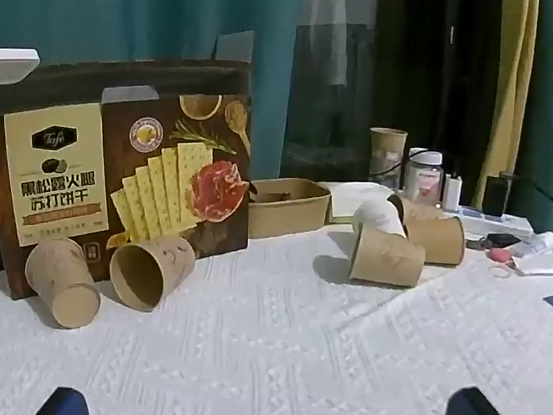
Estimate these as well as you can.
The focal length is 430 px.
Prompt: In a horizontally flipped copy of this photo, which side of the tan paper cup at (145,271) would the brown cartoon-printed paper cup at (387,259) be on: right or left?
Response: left

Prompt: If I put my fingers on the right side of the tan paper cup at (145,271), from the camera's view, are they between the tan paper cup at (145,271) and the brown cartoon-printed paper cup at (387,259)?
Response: yes

